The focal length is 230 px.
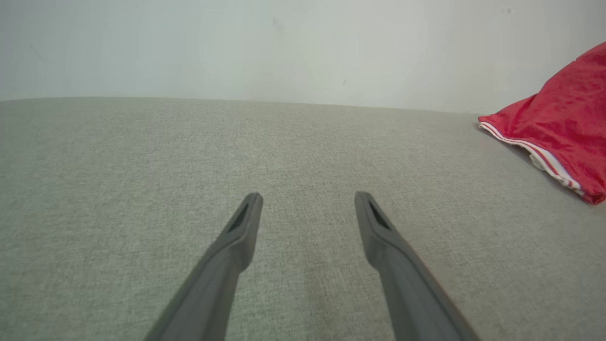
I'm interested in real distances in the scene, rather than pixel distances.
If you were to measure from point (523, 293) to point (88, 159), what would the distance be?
33.3 cm

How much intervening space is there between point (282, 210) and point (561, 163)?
14.14 inches

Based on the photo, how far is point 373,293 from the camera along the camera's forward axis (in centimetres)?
13.0

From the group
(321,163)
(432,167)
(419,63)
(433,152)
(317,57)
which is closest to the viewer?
(321,163)

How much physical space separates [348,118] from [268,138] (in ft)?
0.434

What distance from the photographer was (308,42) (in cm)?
48.1

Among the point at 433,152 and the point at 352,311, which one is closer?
the point at 352,311

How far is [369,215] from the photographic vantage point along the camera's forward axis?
0.087 meters

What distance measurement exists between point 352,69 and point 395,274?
0.558 metres

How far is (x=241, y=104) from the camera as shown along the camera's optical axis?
319 millimetres

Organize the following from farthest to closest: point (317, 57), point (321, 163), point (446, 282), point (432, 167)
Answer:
point (317, 57) > point (432, 167) > point (321, 163) > point (446, 282)

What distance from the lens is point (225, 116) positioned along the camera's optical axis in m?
0.274

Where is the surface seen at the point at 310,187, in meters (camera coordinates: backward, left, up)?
(-0.186, -0.006, -0.005)

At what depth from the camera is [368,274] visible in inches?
5.39

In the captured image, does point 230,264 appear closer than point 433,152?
Yes

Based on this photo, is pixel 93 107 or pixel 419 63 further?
pixel 419 63

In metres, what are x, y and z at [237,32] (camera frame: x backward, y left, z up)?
(-0.439, 0.128, 0.286)

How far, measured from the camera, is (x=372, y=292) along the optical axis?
0.130 m

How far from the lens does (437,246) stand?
0.161 metres

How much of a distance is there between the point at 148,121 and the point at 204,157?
99mm

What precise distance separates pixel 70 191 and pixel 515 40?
927mm

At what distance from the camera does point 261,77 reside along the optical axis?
1.638 ft

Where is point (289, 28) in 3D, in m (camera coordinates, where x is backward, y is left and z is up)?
(-0.457, 0.028, 0.304)
